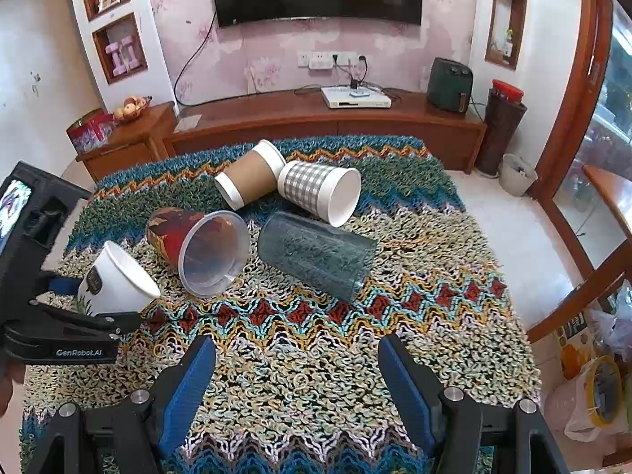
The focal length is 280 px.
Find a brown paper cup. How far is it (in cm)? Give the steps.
Pixel: (249, 178)
Opposite edges: (224, 199), (281, 154)
Size in the image = sqrt((281 - 224)^2 + (199 - 154)^2) = 73 px
Physical size ≈ 9.0 cm
Distance from the camera = focal length * physical size / size in the image = 280 * 9.0 / 73 = 34.5 cm
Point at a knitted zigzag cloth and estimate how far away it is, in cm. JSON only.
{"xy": [297, 440], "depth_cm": 20.5}
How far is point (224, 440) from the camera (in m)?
0.21
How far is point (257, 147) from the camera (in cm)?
33.8
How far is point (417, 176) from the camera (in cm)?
38.7
